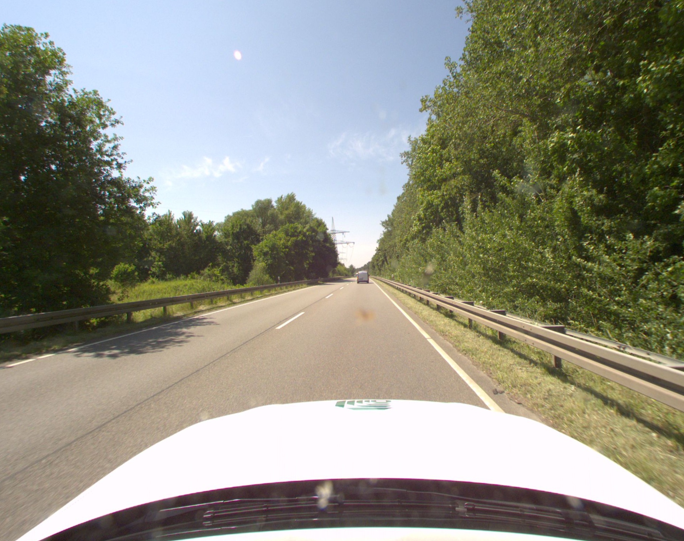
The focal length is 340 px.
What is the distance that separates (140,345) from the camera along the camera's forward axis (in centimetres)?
794

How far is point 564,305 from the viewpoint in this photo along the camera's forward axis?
322 inches

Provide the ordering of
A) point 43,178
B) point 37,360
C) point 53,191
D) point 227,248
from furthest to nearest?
point 227,248 → point 43,178 → point 53,191 → point 37,360

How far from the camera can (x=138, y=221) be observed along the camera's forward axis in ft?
41.6

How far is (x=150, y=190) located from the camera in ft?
40.7

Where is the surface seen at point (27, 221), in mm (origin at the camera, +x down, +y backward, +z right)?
(-1464, -10933, -9545)

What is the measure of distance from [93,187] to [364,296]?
1465cm

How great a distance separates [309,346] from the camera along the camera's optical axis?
7.18 metres

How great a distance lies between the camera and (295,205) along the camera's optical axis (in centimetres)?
6488

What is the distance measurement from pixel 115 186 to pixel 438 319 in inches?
443

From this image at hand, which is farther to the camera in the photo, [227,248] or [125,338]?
[227,248]

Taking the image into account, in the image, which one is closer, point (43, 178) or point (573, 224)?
point (573, 224)

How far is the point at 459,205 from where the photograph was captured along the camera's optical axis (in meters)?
17.2

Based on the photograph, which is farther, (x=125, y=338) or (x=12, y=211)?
(x=12, y=211)

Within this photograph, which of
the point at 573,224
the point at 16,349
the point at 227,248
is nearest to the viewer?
the point at 16,349

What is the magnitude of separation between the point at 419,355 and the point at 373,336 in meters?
2.15

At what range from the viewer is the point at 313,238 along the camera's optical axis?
61.5m

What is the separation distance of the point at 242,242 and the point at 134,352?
177ft

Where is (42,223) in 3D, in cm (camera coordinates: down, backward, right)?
(-139, -1089, -904)

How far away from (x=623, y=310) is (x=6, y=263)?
1422 centimetres

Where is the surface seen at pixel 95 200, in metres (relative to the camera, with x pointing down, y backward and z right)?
(-2.28, -11.81, -8.14)

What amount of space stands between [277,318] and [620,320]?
31.7 ft

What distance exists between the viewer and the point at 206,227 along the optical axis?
5925cm
